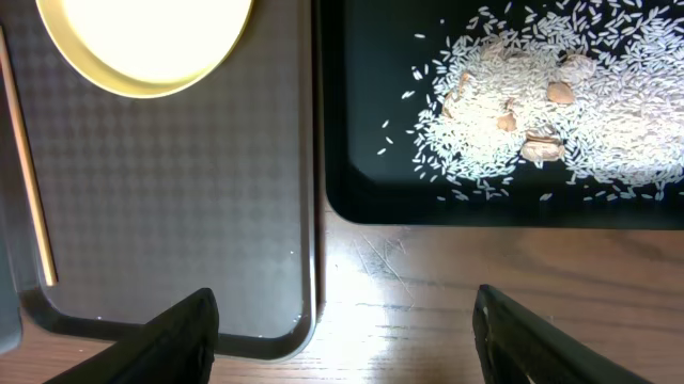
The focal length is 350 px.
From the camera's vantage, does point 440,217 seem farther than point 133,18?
No

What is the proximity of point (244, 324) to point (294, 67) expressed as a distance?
0.731ft

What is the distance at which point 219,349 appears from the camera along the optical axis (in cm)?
30.8

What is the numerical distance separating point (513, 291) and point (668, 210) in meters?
0.114

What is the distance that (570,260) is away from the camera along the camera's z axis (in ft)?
0.824

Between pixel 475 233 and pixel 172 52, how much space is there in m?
0.277

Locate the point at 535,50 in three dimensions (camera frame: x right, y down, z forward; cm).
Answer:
(13.2, -9.4, 23.0)

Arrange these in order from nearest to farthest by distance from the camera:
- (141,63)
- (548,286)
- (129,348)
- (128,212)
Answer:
(129,348)
(548,286)
(141,63)
(128,212)

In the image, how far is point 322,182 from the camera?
0.271 metres

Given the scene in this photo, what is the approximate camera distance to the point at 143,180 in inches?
11.88

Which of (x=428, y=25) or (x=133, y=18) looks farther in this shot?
(x=133, y=18)

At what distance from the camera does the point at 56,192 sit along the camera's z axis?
320 mm

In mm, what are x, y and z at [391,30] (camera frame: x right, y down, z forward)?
(38, -114, 245)

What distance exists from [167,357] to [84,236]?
12.59 inches

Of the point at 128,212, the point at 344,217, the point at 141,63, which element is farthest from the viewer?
the point at 128,212

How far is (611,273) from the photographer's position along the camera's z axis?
0.812 ft

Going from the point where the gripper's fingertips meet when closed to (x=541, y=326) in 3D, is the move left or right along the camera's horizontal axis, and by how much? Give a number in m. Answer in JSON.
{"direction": "right", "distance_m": 0.040}

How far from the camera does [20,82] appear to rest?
1.007 ft

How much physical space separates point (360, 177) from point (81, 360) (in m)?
0.346

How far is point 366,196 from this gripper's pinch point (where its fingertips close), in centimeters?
17.7

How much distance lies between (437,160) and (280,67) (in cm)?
13.7

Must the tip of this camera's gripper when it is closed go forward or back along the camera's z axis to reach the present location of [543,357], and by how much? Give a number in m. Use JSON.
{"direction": "back", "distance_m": 0.033}

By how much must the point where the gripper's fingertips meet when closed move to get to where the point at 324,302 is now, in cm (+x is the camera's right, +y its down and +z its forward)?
(-1.2, 6.0, 19.7)

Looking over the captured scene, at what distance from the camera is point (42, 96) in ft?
1.001

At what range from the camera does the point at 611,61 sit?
8.80 inches

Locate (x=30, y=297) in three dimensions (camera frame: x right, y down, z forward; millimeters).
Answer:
(-305, 106, 339)

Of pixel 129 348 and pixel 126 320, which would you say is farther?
pixel 126 320
